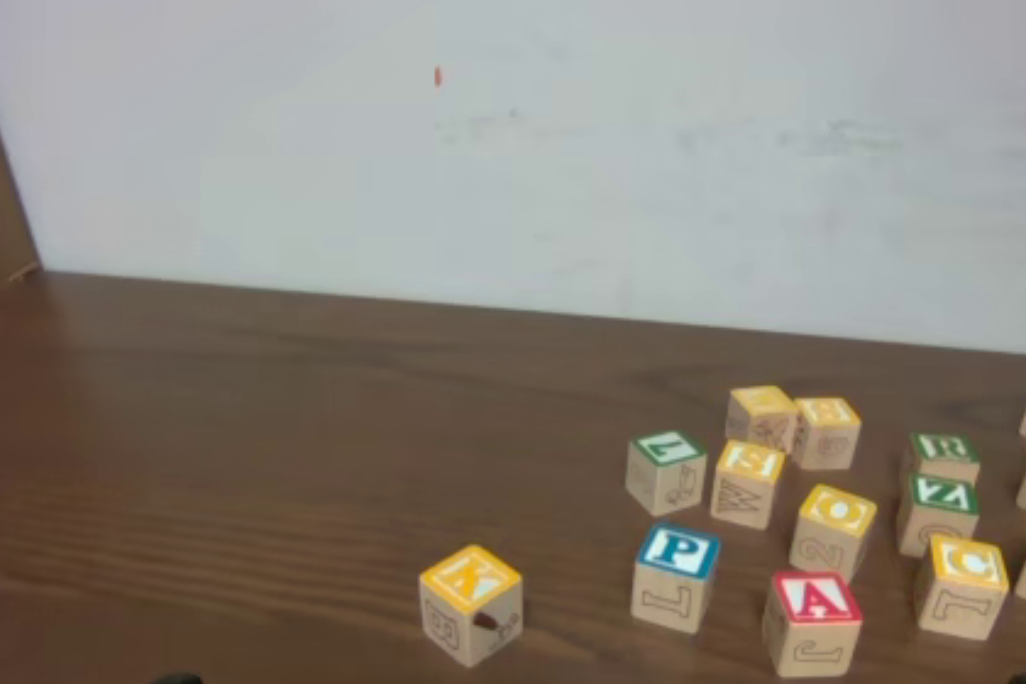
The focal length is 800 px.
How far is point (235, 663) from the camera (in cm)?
30.9
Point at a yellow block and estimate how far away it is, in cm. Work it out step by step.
Pixel: (470, 577)
Opposite edges: (439, 596), (500, 560)
Size in the image = sqrt((500 - 439)^2 + (596 - 560)^2) = 71 px
Real size: about 2.9 cm
Depth = focal length * real size / size in the image = 800 * 2.9 / 71 = 32.7 cm
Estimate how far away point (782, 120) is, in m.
0.537
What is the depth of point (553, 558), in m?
0.371
